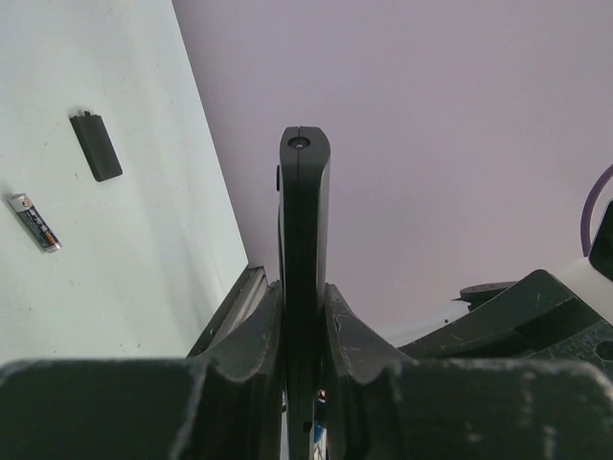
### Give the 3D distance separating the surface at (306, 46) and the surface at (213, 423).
My estimate is 72.0 cm.

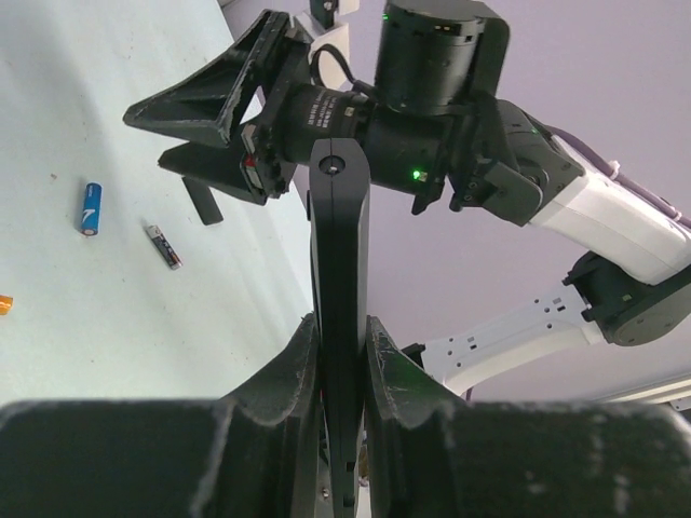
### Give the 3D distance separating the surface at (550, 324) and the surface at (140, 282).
My estimate is 40.2 cm.

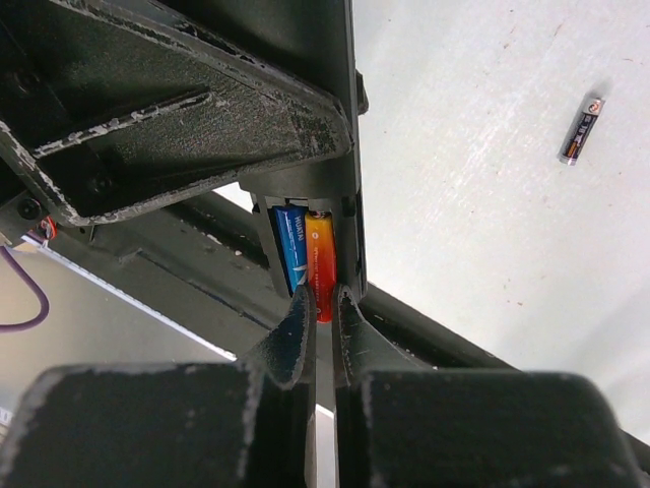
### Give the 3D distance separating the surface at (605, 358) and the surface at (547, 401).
My estimate is 37.2 cm.

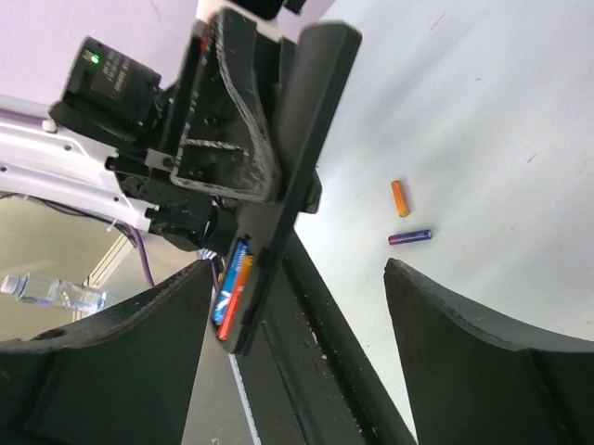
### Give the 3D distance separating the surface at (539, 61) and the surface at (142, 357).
My estimate is 42.2 cm.

